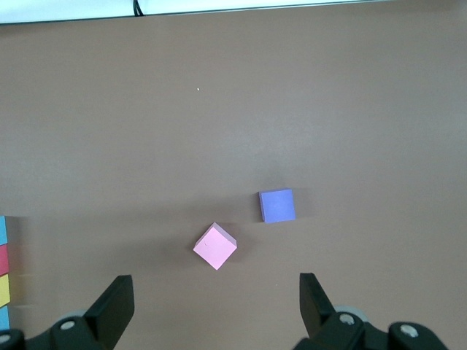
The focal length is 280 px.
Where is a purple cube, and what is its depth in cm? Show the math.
Location: (278, 208)
Edges: (261, 207), (293, 203)
Span in the image = √((293 − 261)² + (207 − 203)²) = 32 px
Actual span ≈ 6.2 cm
Distance = focal length × actual span / span in the image = 280 × 6.2 / 32 = 54.2 cm
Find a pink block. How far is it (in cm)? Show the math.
Location: (216, 244)
Edges: (204, 259), (227, 232)
Span in the image = √((227 − 204)² + (259 − 232)²) = 35 px
Actual span ≈ 6.8 cm
Distance = focal length × actual span / span in the image = 280 × 6.8 / 35 = 54.4 cm
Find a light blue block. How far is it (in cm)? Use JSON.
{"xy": [4, 240], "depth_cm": 59.1}
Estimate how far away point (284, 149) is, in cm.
60.3
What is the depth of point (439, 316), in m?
0.61
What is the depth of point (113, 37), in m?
0.59
